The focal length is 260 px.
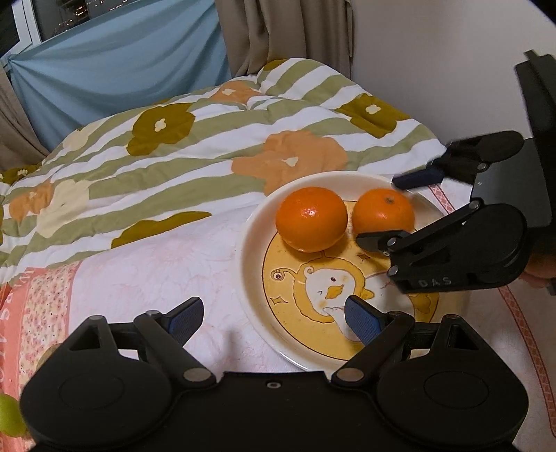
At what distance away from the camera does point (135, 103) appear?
107.5 centimetres

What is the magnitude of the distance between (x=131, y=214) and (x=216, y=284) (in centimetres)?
46.6

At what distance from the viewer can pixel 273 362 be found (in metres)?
0.18

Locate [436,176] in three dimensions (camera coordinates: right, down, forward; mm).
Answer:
(135, -55, 180)

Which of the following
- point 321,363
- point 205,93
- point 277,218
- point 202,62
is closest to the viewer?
point 321,363

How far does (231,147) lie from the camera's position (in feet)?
2.15

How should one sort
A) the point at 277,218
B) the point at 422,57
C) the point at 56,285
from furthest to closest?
the point at 422,57 → the point at 56,285 → the point at 277,218

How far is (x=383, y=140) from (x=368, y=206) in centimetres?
53.9

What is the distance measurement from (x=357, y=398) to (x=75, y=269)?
1.102ft

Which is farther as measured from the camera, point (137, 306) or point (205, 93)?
point (205, 93)

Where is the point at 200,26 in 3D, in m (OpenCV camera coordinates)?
(-0.362, -1.056, 0.902)

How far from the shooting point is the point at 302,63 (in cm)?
84.1

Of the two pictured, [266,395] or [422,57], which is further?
[422,57]

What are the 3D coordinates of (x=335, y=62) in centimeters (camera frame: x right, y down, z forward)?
(31.9, -94.2, 109.7)

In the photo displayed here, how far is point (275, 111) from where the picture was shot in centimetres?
70.5

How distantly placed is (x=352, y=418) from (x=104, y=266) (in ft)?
0.97

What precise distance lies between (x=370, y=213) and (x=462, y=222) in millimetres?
88

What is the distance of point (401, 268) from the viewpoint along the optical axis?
0.458ft

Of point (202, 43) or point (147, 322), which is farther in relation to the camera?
point (202, 43)

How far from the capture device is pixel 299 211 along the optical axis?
0.20 meters

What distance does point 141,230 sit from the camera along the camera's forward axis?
1.744 ft

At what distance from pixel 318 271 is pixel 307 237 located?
1.41 inches

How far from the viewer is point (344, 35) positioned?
0.94 meters
